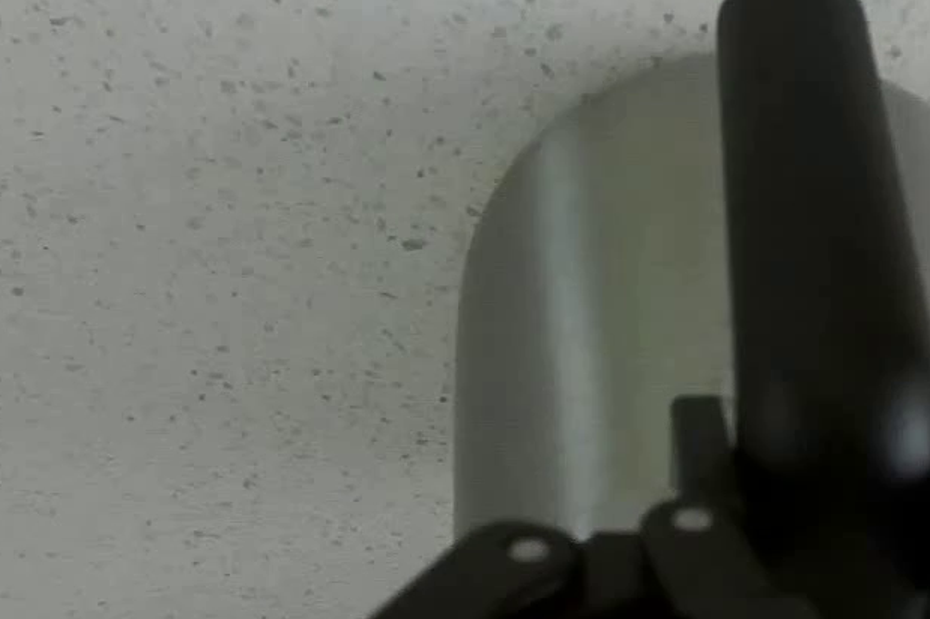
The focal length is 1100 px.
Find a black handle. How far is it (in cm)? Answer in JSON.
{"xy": [839, 388], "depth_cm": 14.6}
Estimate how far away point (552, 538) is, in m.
0.122
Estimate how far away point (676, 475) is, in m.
0.146
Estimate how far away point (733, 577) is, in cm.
11.2
